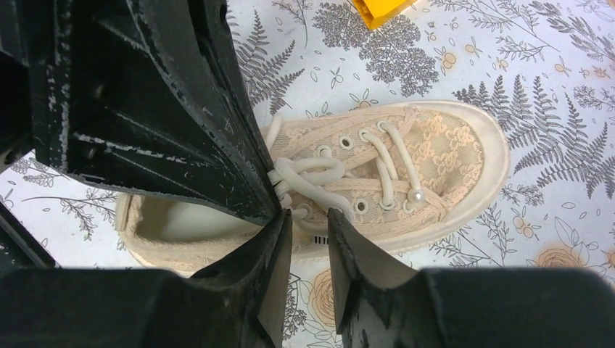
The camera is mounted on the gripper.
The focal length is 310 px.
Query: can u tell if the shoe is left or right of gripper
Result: right
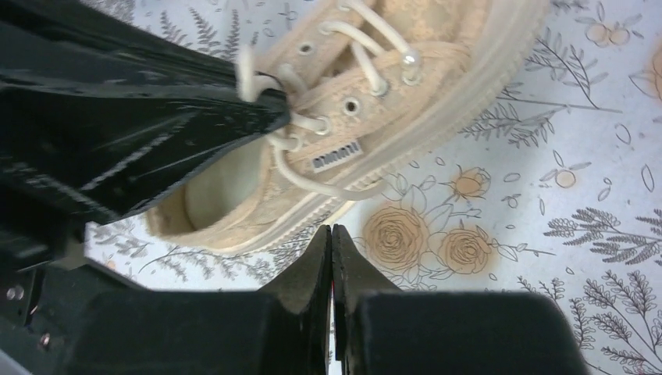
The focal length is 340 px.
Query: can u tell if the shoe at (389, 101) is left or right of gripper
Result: right
